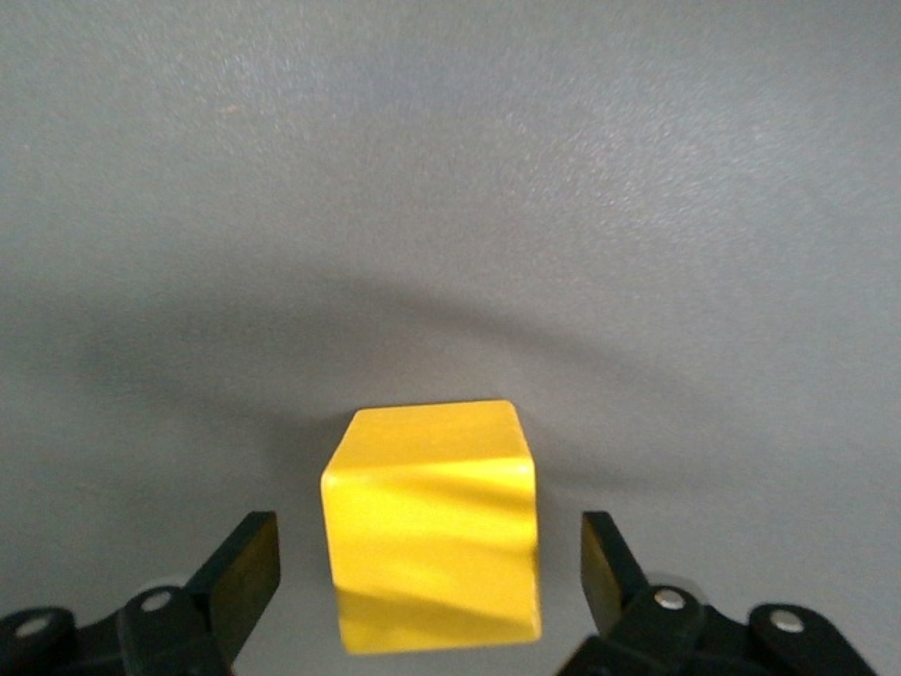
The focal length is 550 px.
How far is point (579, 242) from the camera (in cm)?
16.8
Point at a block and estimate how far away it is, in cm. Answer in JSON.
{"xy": [427, 485], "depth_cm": 12.4}
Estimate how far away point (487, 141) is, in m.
0.163
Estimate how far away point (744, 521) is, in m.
0.184
